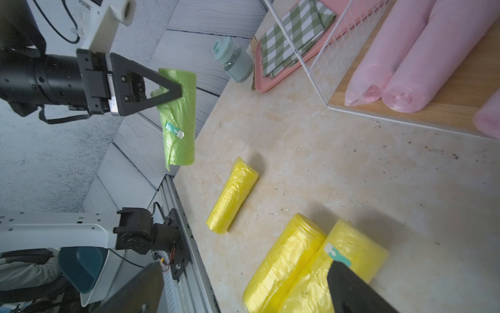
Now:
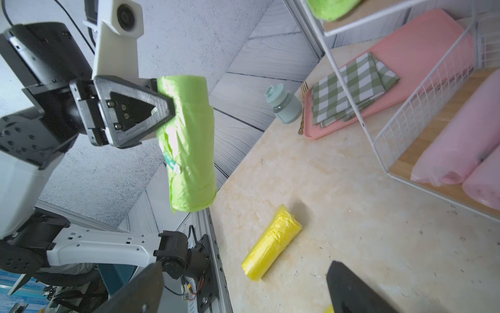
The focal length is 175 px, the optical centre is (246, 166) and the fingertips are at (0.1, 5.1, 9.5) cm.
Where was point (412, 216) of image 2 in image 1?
[347, 139]
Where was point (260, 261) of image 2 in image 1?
[223, 213]
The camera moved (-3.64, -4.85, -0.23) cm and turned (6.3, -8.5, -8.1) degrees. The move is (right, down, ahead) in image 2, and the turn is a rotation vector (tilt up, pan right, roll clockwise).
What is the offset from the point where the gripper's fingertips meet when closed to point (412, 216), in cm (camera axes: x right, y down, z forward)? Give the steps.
In image 1: (347, 139)
Lens distortion: small, but non-square pixels can throw off triangulation
Depth ≈ 23.7 cm
Right of the camera ≈ 22.5 cm
Down from the camera ≈ 6.3 cm
From the fingertips = (right, down, depth) - fingertips = (22.5, 6.3, 23.7) - (0.1, 5.1, 9.5) = (22.4, 1.2, 14.2) cm
Between the fingers? no
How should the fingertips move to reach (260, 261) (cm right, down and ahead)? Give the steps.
In image 1: (223, 213)
Lens distortion: small, but non-square pixels can throw off triangulation
Depth ≈ 33.2 cm
Right of the camera ≈ 2.7 cm
Down from the camera ≈ 16.7 cm
From the fingertips = (right, down, depth) - fingertips = (2.7, 16.7, 33.2) - (0.1, 5.1, 9.5) = (2.6, 11.6, 23.7) cm
Between the fingers? no
